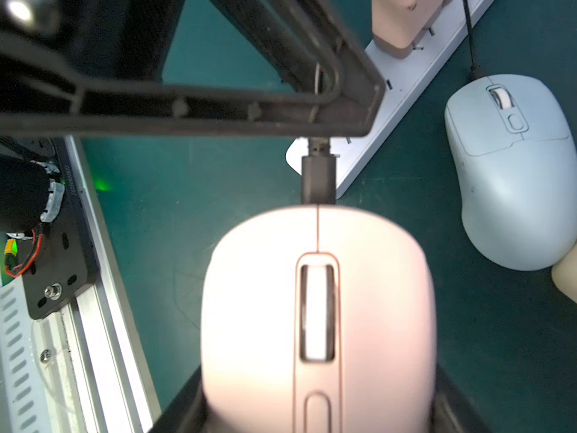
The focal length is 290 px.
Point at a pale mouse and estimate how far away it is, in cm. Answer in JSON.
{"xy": [507, 125], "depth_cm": 16.2}
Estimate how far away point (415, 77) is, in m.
0.187
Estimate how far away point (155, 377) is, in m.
0.220
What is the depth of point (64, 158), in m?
0.284
